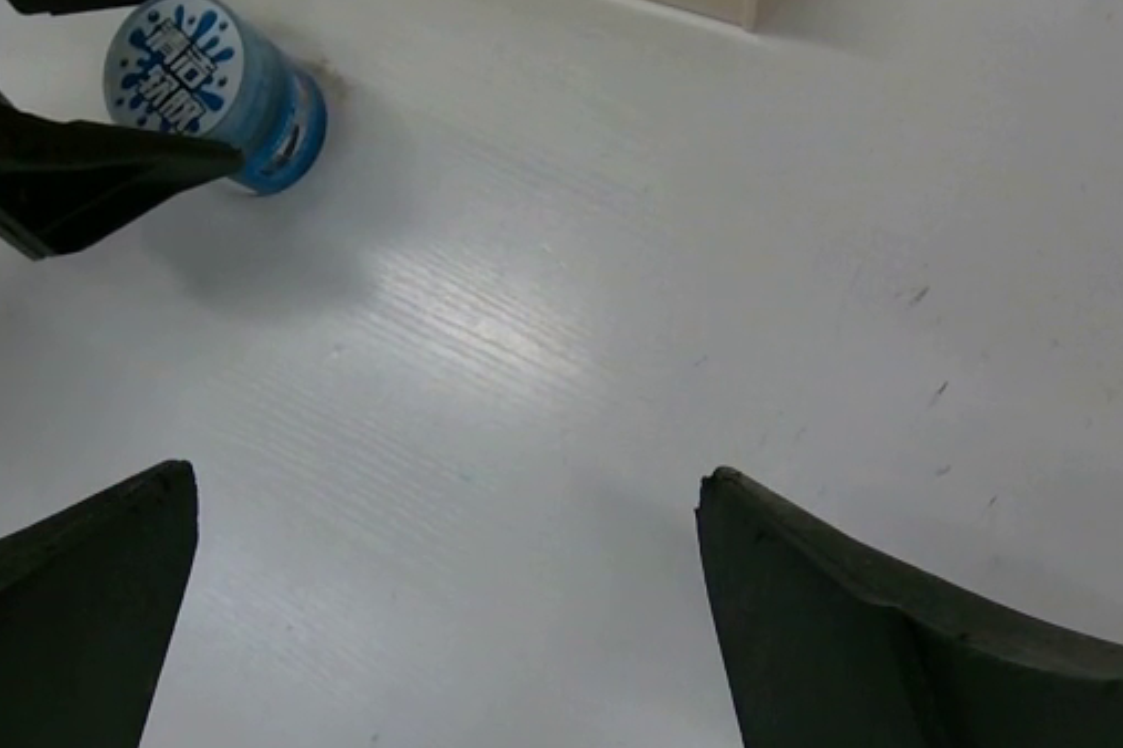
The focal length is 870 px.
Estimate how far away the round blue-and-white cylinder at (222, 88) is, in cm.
33.7
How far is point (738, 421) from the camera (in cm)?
33.9
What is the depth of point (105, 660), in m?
0.114
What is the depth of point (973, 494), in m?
0.317
